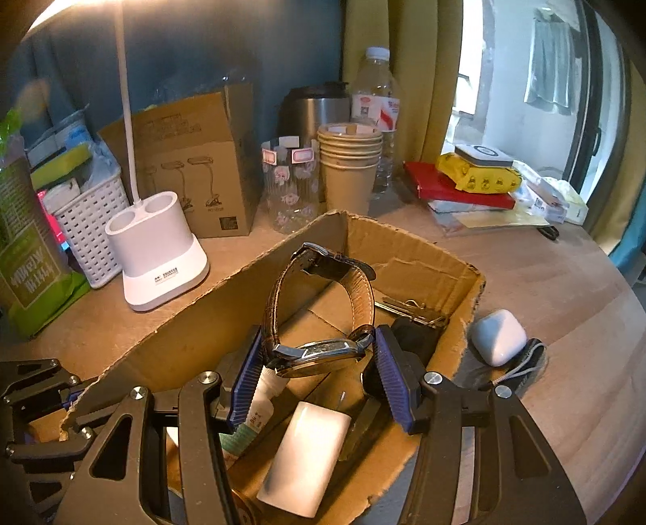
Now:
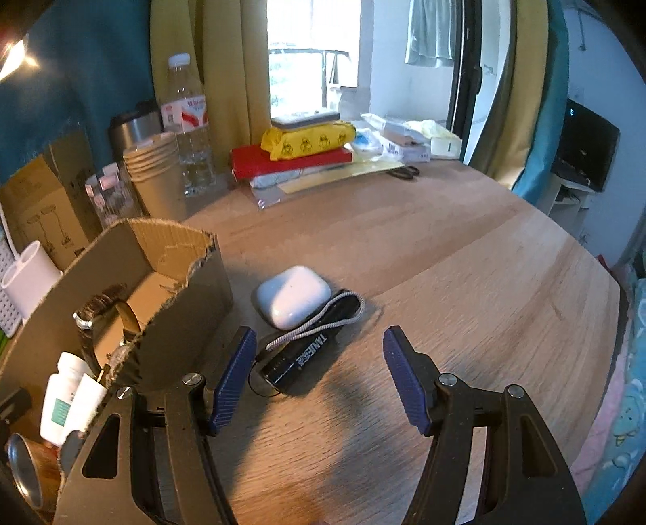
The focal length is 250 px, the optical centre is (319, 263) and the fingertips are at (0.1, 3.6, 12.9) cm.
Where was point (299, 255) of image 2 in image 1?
[491, 295]
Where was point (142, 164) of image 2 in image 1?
[346, 152]
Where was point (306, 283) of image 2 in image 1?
[514, 328]
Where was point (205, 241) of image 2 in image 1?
[464, 273]
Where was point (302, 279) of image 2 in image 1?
[511, 324]
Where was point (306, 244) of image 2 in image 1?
[492, 285]
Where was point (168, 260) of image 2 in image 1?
[386, 271]
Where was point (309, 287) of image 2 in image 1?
[517, 332]
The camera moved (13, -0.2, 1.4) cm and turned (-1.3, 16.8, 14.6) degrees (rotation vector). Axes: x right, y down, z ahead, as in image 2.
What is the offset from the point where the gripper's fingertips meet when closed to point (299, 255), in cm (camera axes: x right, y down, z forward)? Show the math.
In image 1: (491, 295)
Lens distortion: too large to triangulate
Depth ≈ 24.0 cm
Right of the camera = (x - centre x) × depth / focal length = (299 - 319) × 24.0 / 250 = -1.9 cm
Down from the camera = (y - centre y) × depth / focal length = (255 - 263) × 24.0 / 250 = -0.8 cm
From the fingertips = (right, down, depth) - fingertips = (-1.9, -0.8, 24.0) - (0.1, 3.6, 12.9) = (-2.0, -4.4, 11.1) cm
Between the fingers? no
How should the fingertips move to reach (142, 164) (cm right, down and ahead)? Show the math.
In image 1: (346, 152)
Lens distortion: too large to triangulate
Depth ≈ 21.4 cm
Right of the camera ≈ -20.0 cm
Down from the camera ≈ -11.3 cm
From the fingertips = (right, down, depth) - fingertips = (-20.0, -11.3, 21.4) - (0.1, 3.6, 12.9) = (-20.1, -14.9, 8.5) cm
Between the fingers? no
